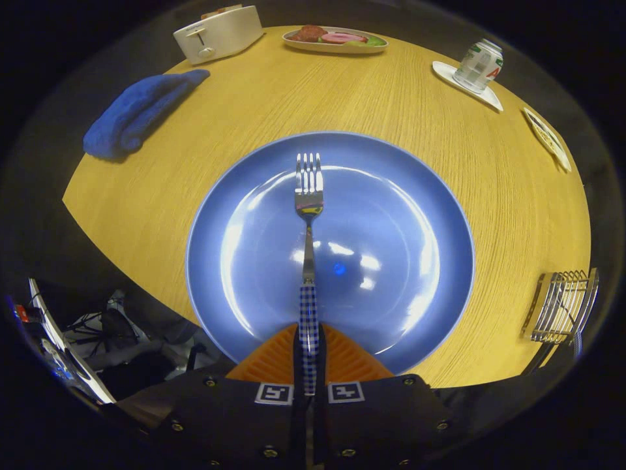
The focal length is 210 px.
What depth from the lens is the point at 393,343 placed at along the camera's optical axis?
0.411ft

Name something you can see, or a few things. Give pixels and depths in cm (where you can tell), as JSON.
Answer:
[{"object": "holder", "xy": [561, 307]}, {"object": "plate", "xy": [411, 215], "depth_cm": 14.2}, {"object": "fork", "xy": [309, 196], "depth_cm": 14.7}, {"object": "counter", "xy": [280, 98], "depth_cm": 18.5}]

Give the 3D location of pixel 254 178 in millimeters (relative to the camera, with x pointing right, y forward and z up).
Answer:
(-43, 145, 48)

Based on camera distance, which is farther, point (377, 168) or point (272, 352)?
point (377, 168)

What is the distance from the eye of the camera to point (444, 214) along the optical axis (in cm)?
13.3

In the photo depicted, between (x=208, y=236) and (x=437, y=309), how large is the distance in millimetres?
174

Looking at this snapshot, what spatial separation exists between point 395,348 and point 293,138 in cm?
19.0

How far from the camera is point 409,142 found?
0.543 ft

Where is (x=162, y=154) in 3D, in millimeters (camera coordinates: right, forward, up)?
(-175, 178, 108)

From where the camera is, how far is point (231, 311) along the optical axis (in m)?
0.133

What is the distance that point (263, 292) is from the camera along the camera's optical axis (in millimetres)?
140

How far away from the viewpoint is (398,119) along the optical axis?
17.3 centimetres

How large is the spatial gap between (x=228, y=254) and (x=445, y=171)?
0.665ft

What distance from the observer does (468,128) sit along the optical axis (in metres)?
0.170

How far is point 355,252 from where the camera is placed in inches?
5.62

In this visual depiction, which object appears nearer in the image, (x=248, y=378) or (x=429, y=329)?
(x=248, y=378)

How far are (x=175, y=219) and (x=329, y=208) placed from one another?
137 mm

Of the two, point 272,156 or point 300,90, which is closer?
point 272,156
